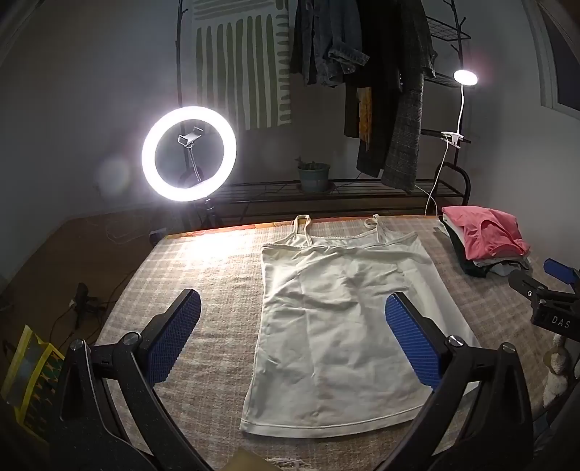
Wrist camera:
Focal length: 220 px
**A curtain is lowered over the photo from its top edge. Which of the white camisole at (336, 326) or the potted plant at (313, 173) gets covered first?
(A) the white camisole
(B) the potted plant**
B

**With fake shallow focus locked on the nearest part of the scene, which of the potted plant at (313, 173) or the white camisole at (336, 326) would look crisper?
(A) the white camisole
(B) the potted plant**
A

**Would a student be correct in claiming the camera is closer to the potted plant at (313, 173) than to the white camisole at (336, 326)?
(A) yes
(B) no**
B

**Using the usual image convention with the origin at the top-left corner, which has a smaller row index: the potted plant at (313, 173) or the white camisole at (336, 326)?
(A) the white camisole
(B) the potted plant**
B

